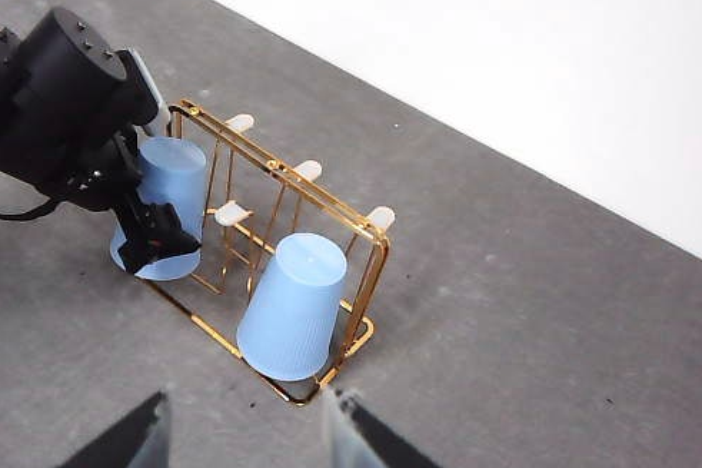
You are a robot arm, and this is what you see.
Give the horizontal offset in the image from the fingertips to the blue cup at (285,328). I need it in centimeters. Right: 2.0 centimeters
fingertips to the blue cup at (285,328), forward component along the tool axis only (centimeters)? Approx. 33.5 centimeters
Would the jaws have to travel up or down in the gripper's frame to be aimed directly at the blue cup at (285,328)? Down
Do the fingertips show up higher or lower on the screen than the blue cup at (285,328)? Lower
